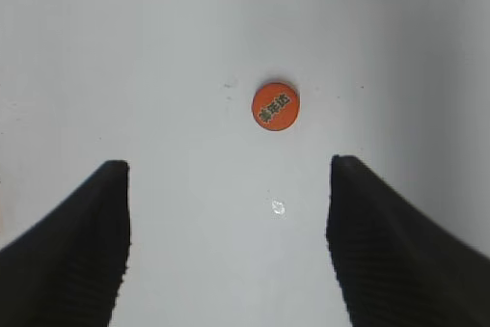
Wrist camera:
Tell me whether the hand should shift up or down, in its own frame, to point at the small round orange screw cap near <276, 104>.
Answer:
down
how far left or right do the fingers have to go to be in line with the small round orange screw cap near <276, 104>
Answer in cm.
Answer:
right: 3.0
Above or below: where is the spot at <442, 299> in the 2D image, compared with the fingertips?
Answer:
below
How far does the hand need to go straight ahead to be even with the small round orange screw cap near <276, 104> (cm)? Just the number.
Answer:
14.8
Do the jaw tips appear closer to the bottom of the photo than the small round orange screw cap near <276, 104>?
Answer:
yes
